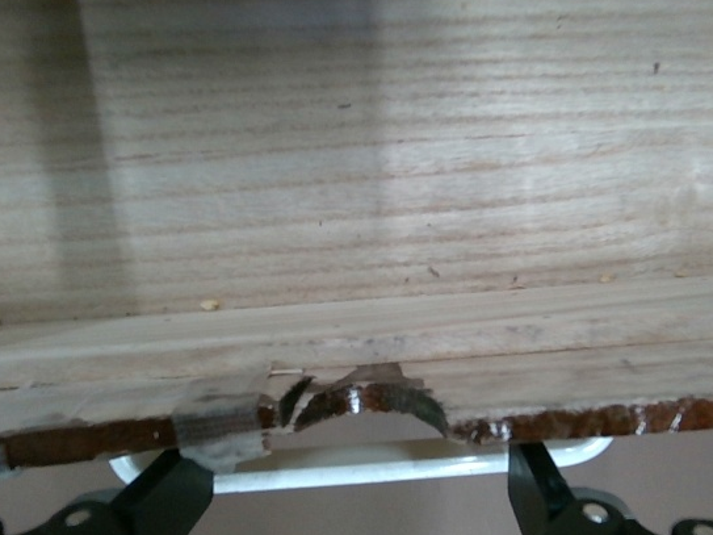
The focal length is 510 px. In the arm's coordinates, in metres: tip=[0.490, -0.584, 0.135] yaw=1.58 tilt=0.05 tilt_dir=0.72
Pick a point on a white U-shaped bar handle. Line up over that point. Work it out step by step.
White U-shaped bar handle: at (361, 463)
Going straight down, the gripper lands at: (363, 398)
Error right in the image ≈ 0.000 m
Error up in the image ≈ -0.008 m
Image right, in the arm's axes = (cos(yaw), sin(yaw)) = (cos(1.58), sin(1.58)) = (-0.009, 1.000)
Image up, in the arm's axes = (-sin(yaw), cos(yaw)) = (-1.000, -0.009)
Move = error right · image right + error up · image up = 0.000 · (-0.009, 1.000) + (-0.008) · (-1.000, -0.009) = (0.008, 0.000) m
New position = tip + move = (0.490, -0.584) + (0.008, 0.000) = (0.498, -0.584) m
Distance to move = √(0.008² + 0.000²) = 0.008 m
Already lined up (within 0.02 m)? 0.008 < 0.02, so yes
